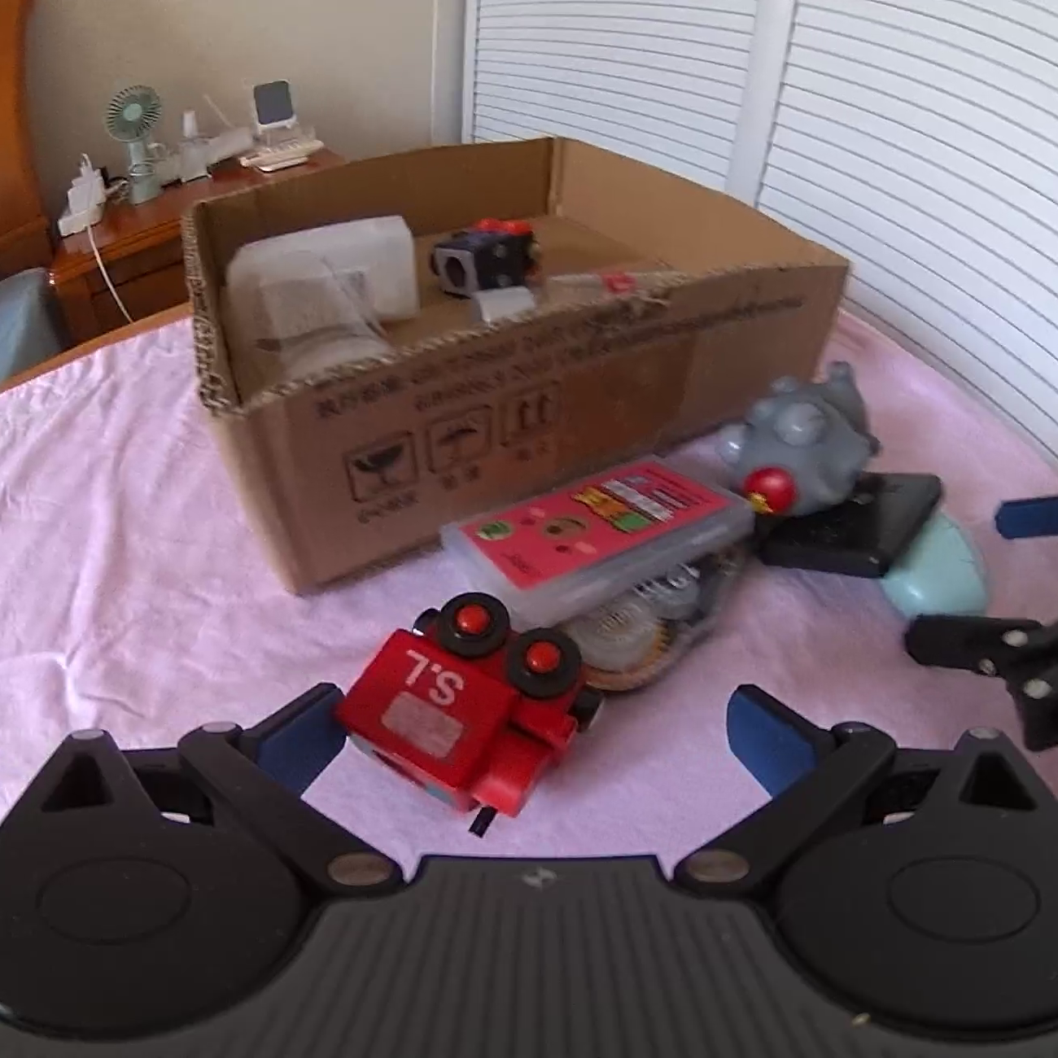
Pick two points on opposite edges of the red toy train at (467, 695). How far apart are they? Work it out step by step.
Real size: about 5.0 cm
Edge pixels: (391, 637), (556, 762)
Apparent size = sqrt((556 - 391)^2 + (762 - 637)^2) = 207 px
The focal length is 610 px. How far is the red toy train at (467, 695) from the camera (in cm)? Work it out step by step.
Distance from the camera = focal length * real size / apparent size = 610 * 5.0 / 207 = 14.7 cm
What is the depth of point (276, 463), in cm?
14.2
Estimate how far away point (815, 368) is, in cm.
25.2
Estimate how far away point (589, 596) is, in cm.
16.5
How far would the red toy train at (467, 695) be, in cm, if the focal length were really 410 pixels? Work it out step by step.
Distance from the camera = focal length * real size / apparent size = 410 * 5.0 / 207 = 9.9 cm
